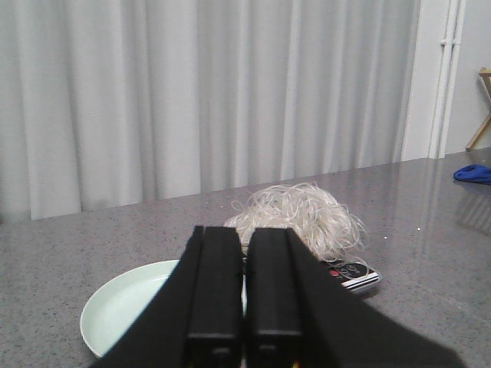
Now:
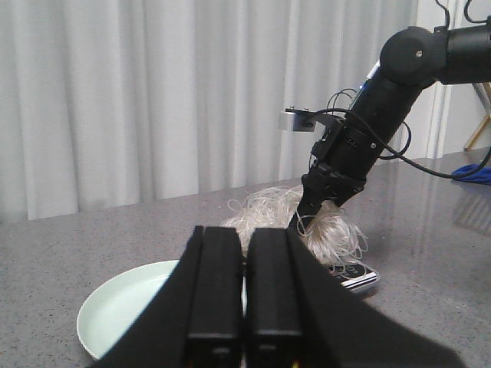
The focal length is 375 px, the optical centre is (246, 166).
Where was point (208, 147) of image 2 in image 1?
[210, 147]
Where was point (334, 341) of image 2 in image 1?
on the gripper
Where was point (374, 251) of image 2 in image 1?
[375, 251]
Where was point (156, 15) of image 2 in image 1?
[158, 16]
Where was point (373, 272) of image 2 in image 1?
[375, 272]
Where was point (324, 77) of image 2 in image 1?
[326, 77]
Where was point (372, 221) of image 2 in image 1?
[374, 222]
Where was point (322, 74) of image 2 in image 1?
[324, 74]
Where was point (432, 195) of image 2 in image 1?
[434, 196]
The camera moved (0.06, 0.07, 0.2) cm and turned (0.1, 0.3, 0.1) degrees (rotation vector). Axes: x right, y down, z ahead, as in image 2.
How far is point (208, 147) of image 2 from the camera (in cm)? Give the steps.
In image 1: (210, 147)
Lens distortion: small
With the camera's turn undone = (210, 147) rotated by (-0.1, -0.3, -0.1) degrees = (208, 148)
Shift in y = 148 − 147 = 1 px, too small to triangulate
Estimated depth ≈ 84.1 cm
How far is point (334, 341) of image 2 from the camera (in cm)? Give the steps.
In image 1: it moves with the camera, so can't triangulate
Estimated depth ≈ 6.3 cm
